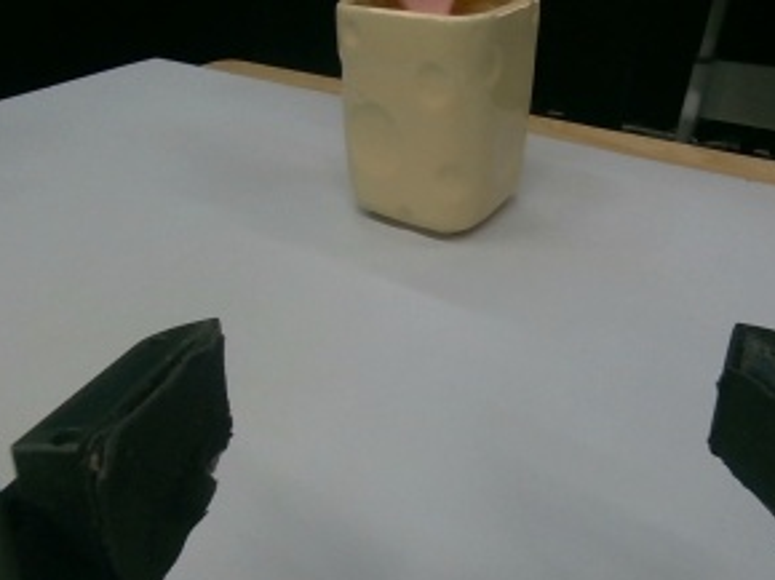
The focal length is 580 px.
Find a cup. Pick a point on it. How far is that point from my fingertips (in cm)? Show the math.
Where the fingertips would meet: at (456, 354), depth ≈ 11.2 cm
Cup: at (436, 70), depth ≈ 26.1 cm
Ahead = object depth - fingertip depth = 26.1 - 11.2 = 14.9 cm
Right of the fingertips ≈ 0.3 cm
Down from the fingertips ≈ -11.9 cm
Straight-line distance = √(ahead² + right² + down²) = √(14.9² + 0.3² + (-11.9)²) = 19.1 cm
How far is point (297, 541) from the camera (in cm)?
17.6
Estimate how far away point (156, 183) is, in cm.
38.1
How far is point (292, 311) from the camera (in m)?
0.269
